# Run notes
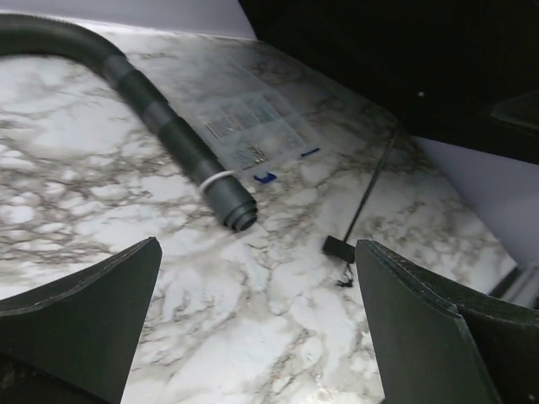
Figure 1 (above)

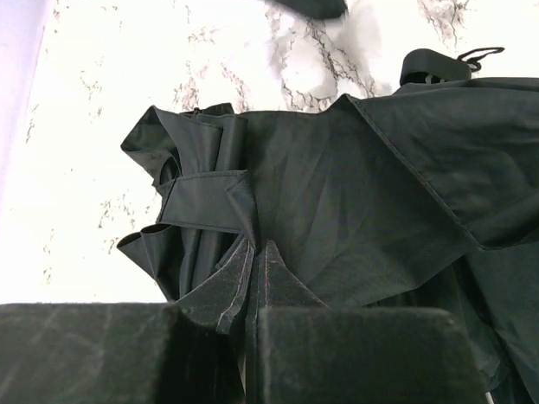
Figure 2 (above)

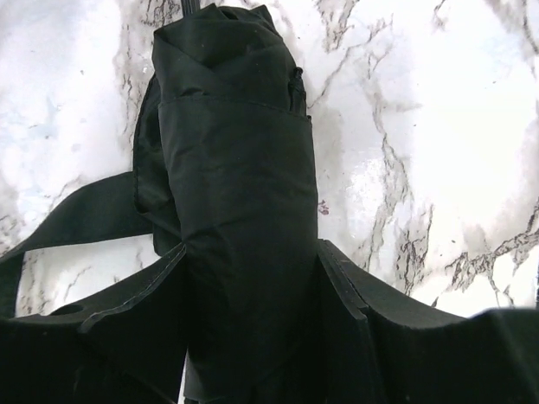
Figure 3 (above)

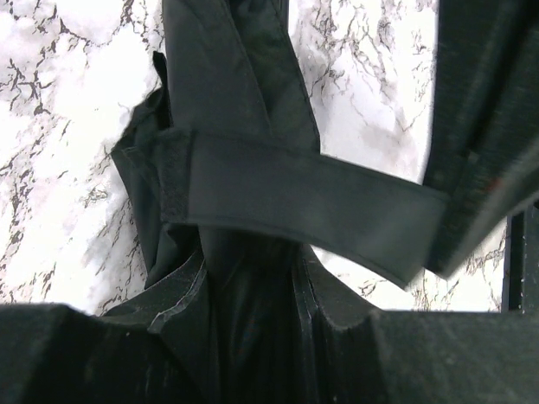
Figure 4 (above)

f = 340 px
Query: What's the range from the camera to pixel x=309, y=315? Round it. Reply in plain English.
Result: The scene depth at pixel x=309, y=315 is 8 cm.
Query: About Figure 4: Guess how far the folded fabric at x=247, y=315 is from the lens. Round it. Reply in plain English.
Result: The distance from the camera to the folded fabric at x=247, y=315 is 10 cm.
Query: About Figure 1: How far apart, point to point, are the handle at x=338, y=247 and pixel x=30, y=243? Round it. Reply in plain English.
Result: The Euclidean distance from the handle at x=338, y=247 to pixel x=30, y=243 measures 37 cm.
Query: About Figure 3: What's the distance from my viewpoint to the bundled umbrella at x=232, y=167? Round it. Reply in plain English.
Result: The z-distance from the camera to the bundled umbrella at x=232, y=167 is 11 cm.
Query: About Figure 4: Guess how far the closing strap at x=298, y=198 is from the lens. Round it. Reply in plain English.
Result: By my estimate, the closing strap at x=298, y=198 is 9 cm from the camera.
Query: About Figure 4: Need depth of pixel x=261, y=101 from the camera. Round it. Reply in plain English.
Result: From the lens, pixel x=261, y=101 is about 10 cm away.
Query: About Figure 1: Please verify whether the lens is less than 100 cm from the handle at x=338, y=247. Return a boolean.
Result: true
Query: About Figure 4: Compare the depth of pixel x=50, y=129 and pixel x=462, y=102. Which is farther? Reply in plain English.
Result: From the camera's viewpoint, the farther of pixel x=50, y=129 and pixel x=462, y=102 is pixel x=50, y=129.
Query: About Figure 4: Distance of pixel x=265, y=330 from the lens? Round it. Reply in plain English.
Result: The distance from the camera to pixel x=265, y=330 comes out to 10 cm.
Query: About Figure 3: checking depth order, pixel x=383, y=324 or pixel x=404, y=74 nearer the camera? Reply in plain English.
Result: Looking at pixel x=383, y=324 and pixel x=404, y=74, what sits nearer the lens is pixel x=383, y=324.
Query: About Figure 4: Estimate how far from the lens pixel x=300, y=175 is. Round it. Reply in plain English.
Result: Along the camera's viewing axis, pixel x=300, y=175 is 9 cm out.
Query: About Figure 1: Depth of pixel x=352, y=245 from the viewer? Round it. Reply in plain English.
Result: The picture puts pixel x=352, y=245 at a depth of 49 cm.
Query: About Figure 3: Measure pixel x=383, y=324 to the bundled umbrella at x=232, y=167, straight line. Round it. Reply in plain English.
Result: As the crow flies, pixel x=383, y=324 to the bundled umbrella at x=232, y=167 is 7 cm.
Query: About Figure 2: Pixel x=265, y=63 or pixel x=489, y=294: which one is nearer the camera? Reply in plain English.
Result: Of the two, pixel x=265, y=63 and pixel x=489, y=294, the one nearest the camera is pixel x=489, y=294.
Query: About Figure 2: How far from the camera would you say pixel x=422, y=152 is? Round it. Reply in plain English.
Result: From the lens, pixel x=422, y=152 is about 16 cm away.
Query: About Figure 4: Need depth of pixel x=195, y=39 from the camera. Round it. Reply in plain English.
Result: Seen from the camera, pixel x=195, y=39 lies at a depth of 10 cm.
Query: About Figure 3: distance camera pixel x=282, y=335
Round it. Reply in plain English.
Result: Pixel x=282, y=335 has a depth from the camera of 11 cm.
